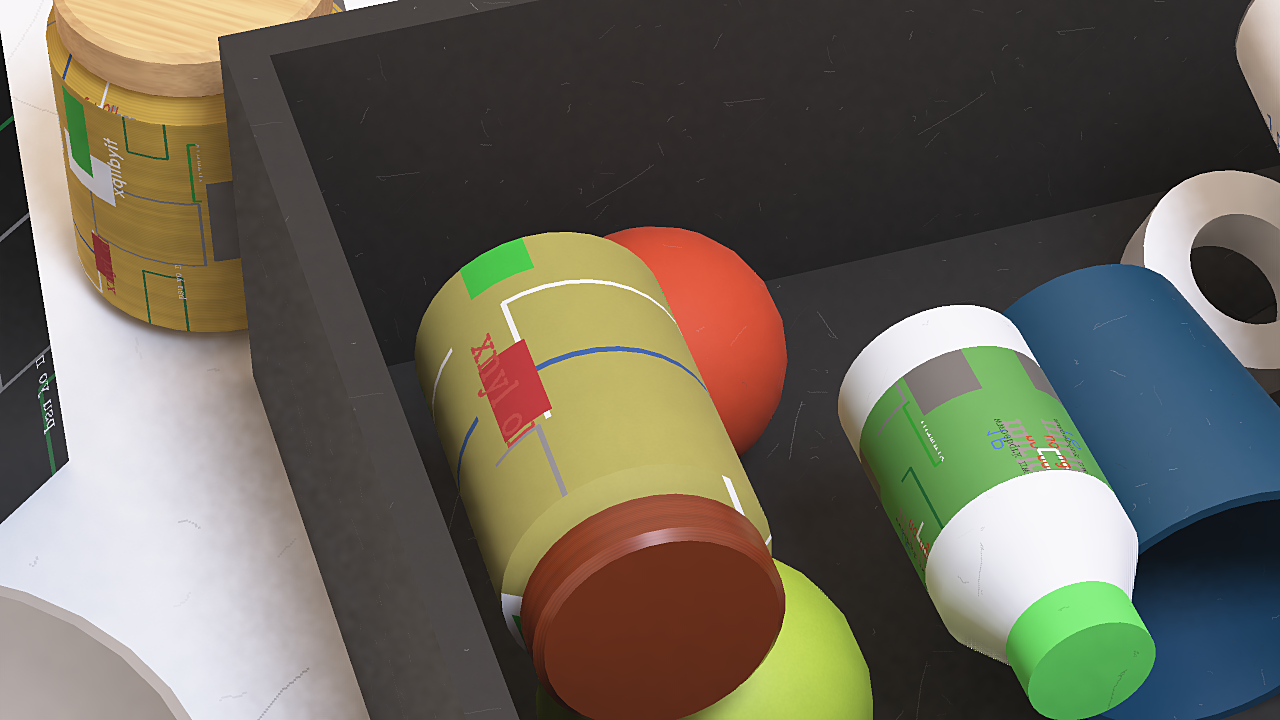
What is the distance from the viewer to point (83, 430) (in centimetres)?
96.9

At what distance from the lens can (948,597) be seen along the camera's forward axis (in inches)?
32.14

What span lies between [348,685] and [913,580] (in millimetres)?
145

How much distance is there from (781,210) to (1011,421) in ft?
0.57

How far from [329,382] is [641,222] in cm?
15.7

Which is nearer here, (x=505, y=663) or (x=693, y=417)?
(x=693, y=417)

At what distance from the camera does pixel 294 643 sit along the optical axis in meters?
0.92

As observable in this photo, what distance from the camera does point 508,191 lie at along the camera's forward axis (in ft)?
3.12

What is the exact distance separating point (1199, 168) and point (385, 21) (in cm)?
25.4

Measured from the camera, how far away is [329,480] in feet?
2.88

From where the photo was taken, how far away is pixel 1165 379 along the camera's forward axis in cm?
87.2

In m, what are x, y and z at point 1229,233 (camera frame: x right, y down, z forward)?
(0.156, -0.033, 0.973)

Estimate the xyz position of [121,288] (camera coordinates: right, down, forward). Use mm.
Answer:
(-139, -19, 984)

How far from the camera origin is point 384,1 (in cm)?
108.9

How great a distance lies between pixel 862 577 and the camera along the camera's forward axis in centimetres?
93.1

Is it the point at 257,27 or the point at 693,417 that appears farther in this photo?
the point at 257,27
